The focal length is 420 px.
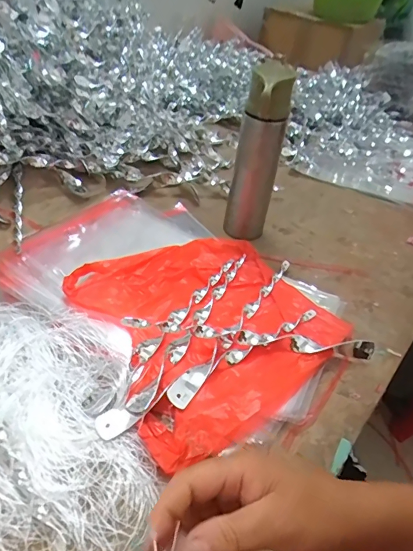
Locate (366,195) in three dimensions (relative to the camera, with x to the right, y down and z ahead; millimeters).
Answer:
(331, -164, 860)

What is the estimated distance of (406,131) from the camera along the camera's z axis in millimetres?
1053

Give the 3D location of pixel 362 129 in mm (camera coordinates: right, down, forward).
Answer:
(403, -379, 1078)

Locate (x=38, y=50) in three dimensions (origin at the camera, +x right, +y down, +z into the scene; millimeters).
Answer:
(-292, -390, 723)

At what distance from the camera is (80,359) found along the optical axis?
0.458 metres

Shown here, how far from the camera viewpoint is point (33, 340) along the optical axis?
0.462 metres

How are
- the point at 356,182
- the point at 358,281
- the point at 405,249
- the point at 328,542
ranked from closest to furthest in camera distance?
the point at 328,542 < the point at 358,281 < the point at 405,249 < the point at 356,182

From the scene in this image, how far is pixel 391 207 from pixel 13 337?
72.7 centimetres

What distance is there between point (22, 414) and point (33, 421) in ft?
0.044

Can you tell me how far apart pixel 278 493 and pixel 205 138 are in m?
0.798

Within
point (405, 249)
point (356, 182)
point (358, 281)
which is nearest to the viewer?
point (358, 281)

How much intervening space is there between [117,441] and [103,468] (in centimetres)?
2.6

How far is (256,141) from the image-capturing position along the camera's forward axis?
59.1 centimetres

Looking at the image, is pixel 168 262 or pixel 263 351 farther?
pixel 168 262

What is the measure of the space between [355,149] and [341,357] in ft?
2.108

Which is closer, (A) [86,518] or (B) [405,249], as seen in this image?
(A) [86,518]

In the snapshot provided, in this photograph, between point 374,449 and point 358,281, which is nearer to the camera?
point 358,281

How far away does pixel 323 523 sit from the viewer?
250mm

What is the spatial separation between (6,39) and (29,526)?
76.8 cm

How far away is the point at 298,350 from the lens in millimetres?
490

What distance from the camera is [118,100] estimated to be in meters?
0.818

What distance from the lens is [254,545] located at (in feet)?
0.782

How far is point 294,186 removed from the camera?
2.803 ft
